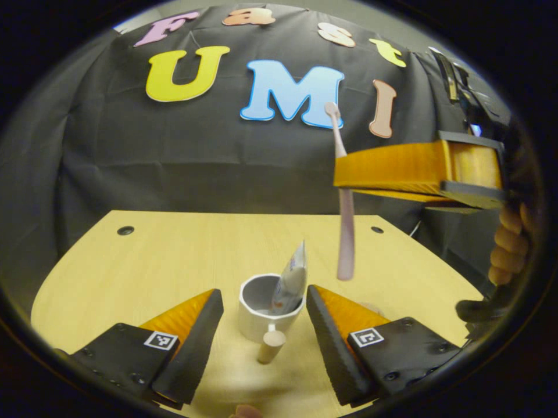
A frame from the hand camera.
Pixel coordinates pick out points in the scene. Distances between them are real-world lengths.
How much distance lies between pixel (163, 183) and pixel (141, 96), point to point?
about 0.390 m
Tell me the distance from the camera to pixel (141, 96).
about 0.384 m
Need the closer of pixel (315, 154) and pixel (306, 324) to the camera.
pixel (306, 324)
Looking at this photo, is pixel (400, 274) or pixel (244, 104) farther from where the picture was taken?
pixel (244, 104)
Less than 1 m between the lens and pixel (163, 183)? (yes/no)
yes
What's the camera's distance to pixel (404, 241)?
about 0.608 m
